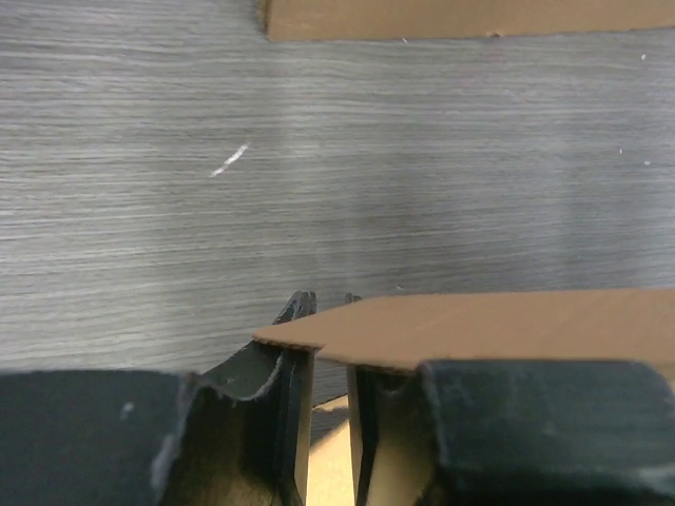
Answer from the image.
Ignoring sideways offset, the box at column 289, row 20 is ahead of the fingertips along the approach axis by 0.120m.
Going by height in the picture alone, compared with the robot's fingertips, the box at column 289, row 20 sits higher.
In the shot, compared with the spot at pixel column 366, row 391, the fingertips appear higher.
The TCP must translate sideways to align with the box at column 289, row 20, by 0.018m to the left.
